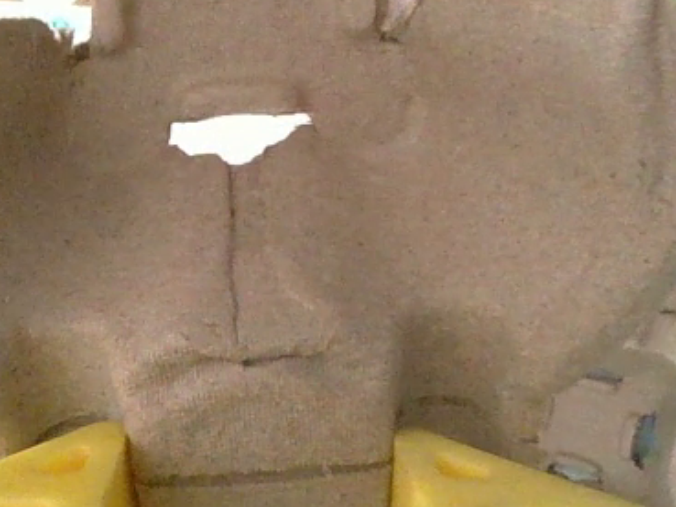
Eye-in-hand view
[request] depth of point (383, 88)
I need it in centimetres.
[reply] 9.5 centimetres, roughly.
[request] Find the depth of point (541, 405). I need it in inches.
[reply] Its depth is about 3.7 inches.
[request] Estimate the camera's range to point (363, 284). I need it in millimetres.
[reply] Its depth is about 88 millimetres.
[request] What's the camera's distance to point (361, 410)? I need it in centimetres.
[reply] I'd estimate 8.6 centimetres.
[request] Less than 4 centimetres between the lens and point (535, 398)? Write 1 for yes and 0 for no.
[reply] 0
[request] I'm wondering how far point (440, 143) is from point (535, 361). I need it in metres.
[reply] That's roughly 0.029 metres.
